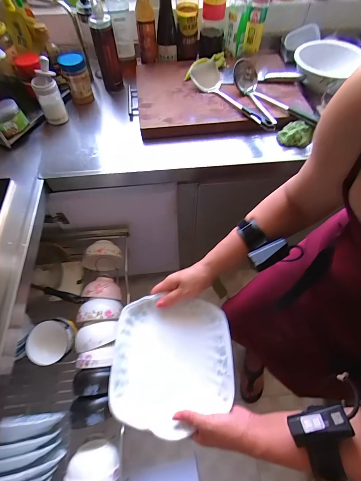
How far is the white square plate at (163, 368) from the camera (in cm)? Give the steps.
Edges: (156, 295), (157, 437)
Actual span ≈ 24.5 cm
Span in pixels = √((157 − 156)² + (437 − 295)²) = 142 px
Focal length ≈ 260 px
Distance = focal length × actual span ÷ span in pixels = 260 × 24.5 ÷ 142 = 44.9 cm
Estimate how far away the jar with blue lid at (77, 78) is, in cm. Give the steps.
Edges: (67, 52), (88, 103)
Actual span ≈ 16.4 cm
Span in pixels = √((88 − 67)² + (103 − 52)²) = 55 px
Distance = focal length × actual span ÷ span in pixels = 260 × 16.4 ÷ 55 = 77.5 cm
